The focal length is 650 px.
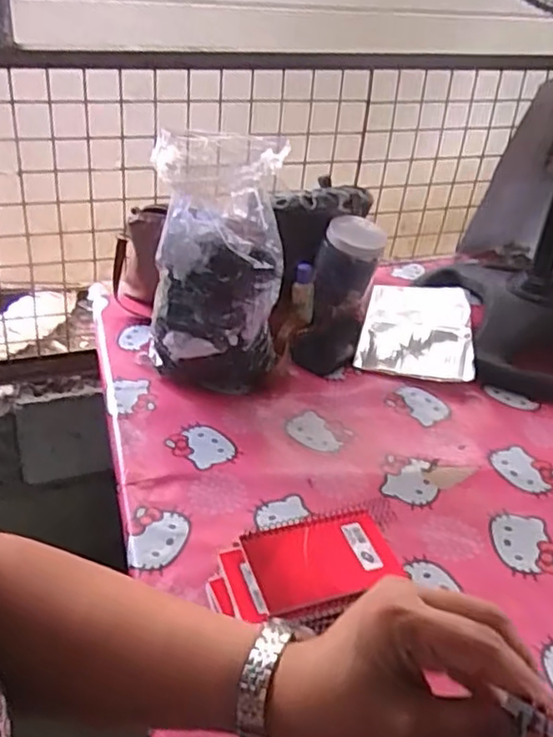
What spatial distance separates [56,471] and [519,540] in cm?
86.2

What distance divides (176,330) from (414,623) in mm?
623

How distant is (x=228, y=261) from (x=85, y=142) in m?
0.358

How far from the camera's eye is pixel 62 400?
1.180 meters

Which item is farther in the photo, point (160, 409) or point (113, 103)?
point (113, 103)

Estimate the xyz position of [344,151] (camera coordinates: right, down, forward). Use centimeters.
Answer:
(12.2, -39.1, 114.8)

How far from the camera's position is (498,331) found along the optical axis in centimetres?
105.7

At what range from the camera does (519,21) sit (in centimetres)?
230.8

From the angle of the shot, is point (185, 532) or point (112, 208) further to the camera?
point (112, 208)

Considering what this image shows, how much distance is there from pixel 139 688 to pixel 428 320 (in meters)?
1.056

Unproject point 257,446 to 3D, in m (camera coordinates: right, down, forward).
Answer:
(-0.025, 0.098, 0.825)

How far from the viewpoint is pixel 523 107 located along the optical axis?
122.5cm

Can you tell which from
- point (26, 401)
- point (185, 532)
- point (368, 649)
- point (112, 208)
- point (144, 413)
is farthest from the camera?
point (26, 401)

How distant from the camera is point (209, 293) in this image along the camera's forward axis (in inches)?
32.30

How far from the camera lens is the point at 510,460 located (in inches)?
33.20

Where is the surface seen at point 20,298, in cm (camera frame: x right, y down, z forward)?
(-44.7, -12.2, 110.2)

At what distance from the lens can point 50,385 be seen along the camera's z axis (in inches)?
46.83

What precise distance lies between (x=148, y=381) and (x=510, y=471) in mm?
488

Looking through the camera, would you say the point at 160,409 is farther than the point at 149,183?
No

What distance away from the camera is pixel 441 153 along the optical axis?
48.69 inches

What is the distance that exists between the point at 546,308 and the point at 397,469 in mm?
422

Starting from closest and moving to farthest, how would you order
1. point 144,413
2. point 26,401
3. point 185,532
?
point 185,532
point 144,413
point 26,401

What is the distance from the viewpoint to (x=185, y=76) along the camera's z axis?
0.967 meters
